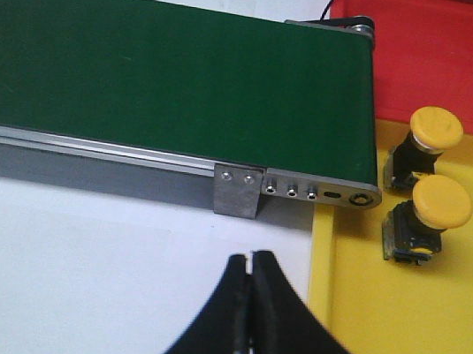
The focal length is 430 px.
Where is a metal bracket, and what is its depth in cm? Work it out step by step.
Position in the image: (236, 183)
Edges: (214, 188), (259, 194)
Size in pixels = sqrt((259 - 214)^2 + (194 - 188)^2) = 45 px
Actual size: about 3.3 cm
Depth = focal length * actual size / size in pixels = 430 * 3.3 / 45 = 31.5 cm
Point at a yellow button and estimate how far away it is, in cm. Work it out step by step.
Position in the image: (442, 202)
Edges: (415, 205), (470, 197)
Size in pixels = sqrt((470 - 415)^2 + (205 - 197)^2) = 56 px
Actual size: about 3.7 cm
Depth = focal length * actual size / size in pixels = 430 * 3.7 / 56 = 28.4 cm
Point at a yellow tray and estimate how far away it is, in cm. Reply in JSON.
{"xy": [448, 323], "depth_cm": 31.2}
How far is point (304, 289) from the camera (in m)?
0.318
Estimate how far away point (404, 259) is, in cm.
32.3
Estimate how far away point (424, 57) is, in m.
0.465
